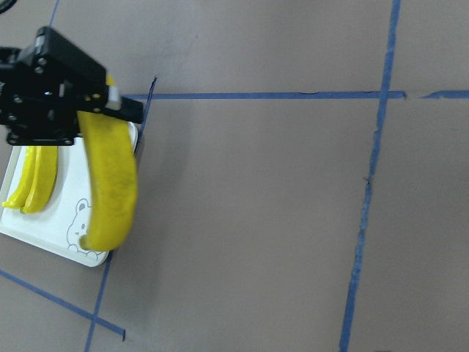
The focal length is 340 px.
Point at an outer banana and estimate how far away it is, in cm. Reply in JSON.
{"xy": [17, 199], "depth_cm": 69.2}
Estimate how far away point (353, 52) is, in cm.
45.8
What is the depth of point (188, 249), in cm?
51.5
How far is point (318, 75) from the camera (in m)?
0.475
